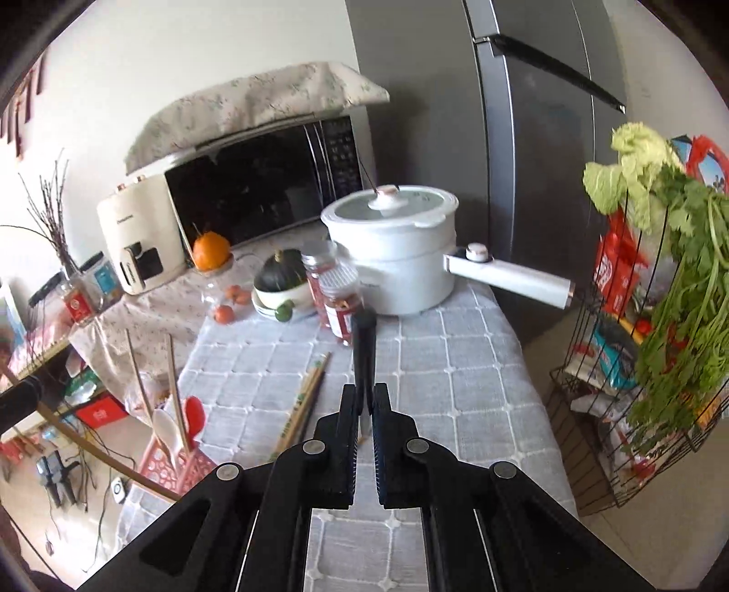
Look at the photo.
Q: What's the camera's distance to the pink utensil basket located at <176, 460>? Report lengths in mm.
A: Close to 218mm.
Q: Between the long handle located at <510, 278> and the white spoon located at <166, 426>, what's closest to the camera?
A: The white spoon is nearer.
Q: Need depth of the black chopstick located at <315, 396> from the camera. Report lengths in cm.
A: It's 38.1cm away.
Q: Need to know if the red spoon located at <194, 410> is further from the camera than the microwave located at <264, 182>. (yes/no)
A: No
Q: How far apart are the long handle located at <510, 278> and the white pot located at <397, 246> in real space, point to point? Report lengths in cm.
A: I get 17.1cm.
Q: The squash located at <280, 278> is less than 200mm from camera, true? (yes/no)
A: No
